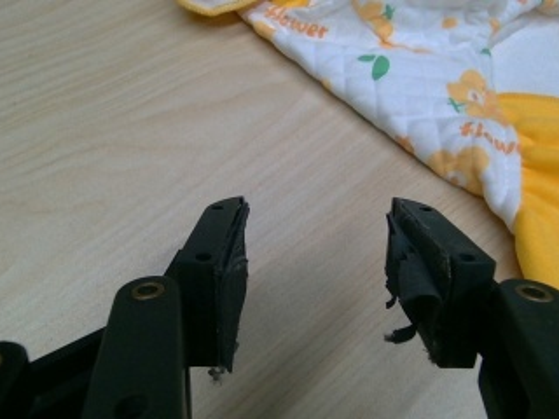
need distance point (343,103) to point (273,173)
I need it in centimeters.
Approx. 4.7 centimeters
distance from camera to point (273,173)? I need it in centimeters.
Approx. 14.1 centimeters
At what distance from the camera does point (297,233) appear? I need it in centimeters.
Approx. 13.0 centimeters
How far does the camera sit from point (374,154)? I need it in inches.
Approx. 5.9 inches
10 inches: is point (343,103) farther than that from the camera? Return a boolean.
False
